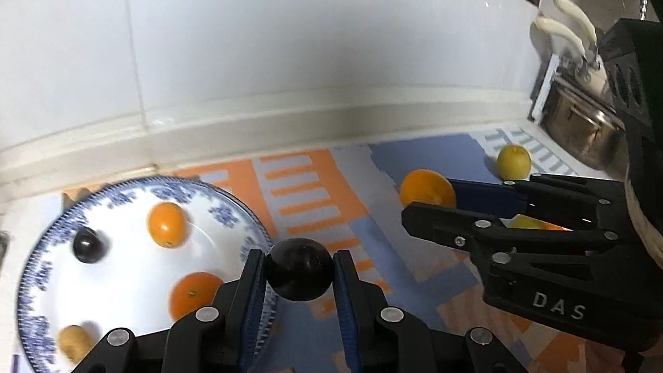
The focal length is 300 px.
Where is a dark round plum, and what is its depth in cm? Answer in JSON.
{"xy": [301, 268], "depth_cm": 10.7}
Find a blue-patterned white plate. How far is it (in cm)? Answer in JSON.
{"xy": [125, 290], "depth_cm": 18.2}
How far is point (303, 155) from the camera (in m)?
0.32
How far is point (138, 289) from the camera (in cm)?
18.4
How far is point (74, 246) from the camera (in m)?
0.18
